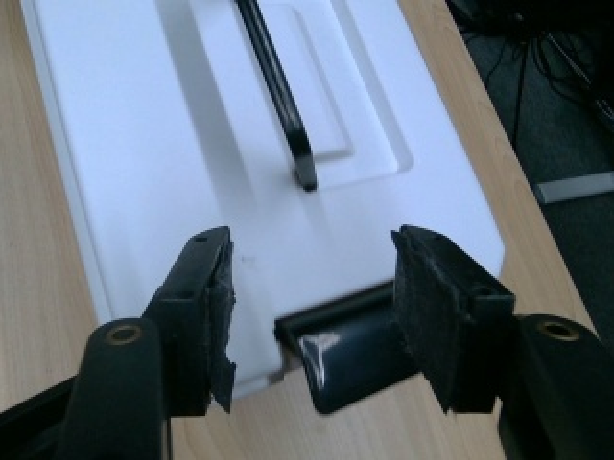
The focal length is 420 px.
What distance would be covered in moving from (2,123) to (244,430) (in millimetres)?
266

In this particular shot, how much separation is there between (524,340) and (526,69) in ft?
5.557

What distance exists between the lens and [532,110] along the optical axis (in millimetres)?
1439

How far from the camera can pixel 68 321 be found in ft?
0.820

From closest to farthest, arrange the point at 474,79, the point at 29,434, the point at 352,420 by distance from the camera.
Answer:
the point at 29,434
the point at 352,420
the point at 474,79

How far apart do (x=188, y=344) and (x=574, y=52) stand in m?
1.959

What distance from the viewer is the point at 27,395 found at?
0.758 ft

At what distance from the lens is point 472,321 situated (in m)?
0.073

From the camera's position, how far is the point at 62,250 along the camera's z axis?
0.855 ft

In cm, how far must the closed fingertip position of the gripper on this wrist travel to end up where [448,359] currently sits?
4.5

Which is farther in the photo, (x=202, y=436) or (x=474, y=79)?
(x=474, y=79)

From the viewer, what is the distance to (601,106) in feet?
5.043

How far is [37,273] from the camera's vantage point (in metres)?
0.252

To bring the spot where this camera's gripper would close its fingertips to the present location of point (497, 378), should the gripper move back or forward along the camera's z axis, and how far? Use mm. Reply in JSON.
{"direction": "back", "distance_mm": 37}

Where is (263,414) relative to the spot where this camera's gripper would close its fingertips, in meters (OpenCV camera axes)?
(-0.030, 0.115, 0.163)

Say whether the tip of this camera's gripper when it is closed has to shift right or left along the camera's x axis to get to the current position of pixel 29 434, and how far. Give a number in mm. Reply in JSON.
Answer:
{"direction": "left", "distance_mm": 43}

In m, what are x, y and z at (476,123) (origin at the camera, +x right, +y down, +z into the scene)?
(0.170, -0.107, 0.431)

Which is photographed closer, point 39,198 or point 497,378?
point 497,378

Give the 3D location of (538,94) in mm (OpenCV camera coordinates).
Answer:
(786, -462, 1473)

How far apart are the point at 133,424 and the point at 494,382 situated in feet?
0.200

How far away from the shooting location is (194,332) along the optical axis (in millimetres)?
71

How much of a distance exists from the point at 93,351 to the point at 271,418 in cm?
24.1

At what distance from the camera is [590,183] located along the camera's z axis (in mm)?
1393

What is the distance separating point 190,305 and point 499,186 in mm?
404

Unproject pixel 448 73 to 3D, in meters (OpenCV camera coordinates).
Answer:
(0.144, -0.161, 0.439)

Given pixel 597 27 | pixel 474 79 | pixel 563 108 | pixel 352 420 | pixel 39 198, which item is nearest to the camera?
pixel 39 198

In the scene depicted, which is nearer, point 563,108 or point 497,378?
point 497,378
